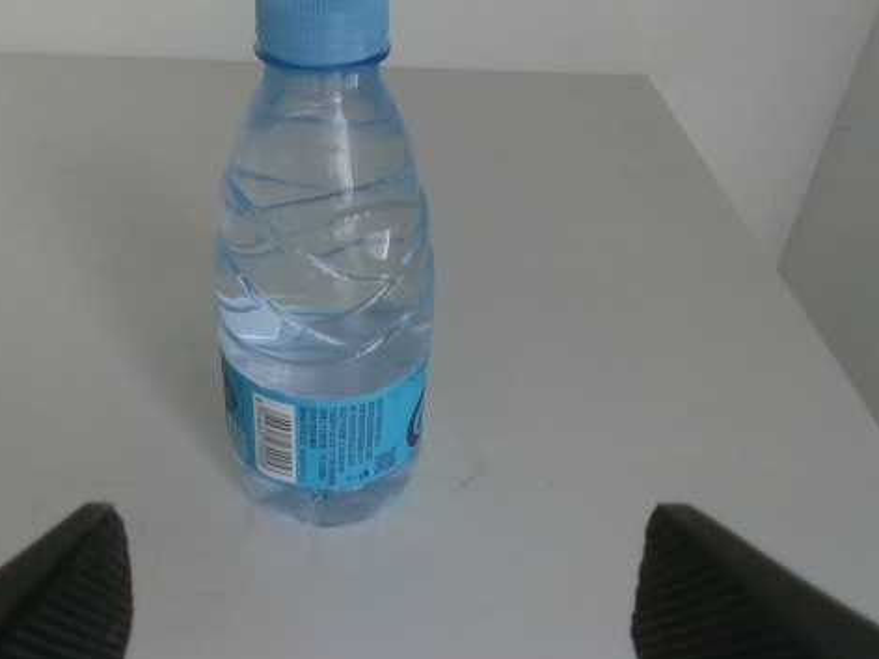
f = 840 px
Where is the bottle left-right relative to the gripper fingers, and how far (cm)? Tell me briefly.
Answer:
Something like 1.3 cm left.
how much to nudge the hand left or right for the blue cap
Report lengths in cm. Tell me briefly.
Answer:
Estimate: 1.3 cm left.
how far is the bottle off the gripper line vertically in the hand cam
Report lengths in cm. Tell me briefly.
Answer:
Roughly 2.0 cm up.
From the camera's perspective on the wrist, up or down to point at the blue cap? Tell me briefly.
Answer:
Up, toward the blue cap.
